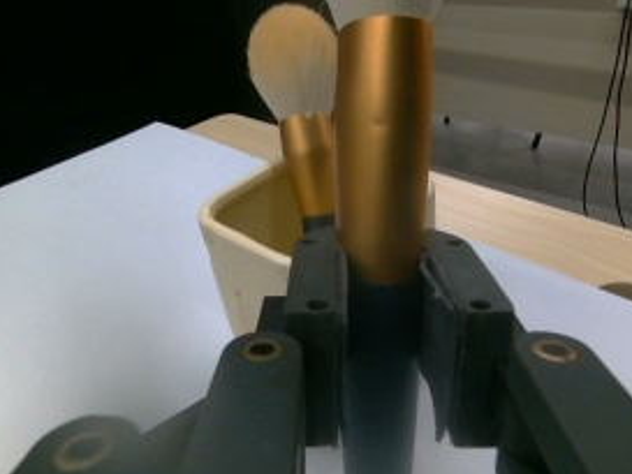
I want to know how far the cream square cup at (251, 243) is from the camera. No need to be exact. 189 mm
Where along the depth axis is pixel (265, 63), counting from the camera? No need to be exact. 218 mm
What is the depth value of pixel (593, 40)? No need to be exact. 1197 mm
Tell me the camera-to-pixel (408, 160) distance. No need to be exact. 77 mm
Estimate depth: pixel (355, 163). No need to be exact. 78 mm
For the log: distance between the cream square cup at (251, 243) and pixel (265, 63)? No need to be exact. 83 mm
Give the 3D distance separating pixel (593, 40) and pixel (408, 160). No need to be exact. 1383 mm
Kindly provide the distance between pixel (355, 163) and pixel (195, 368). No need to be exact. 239 mm
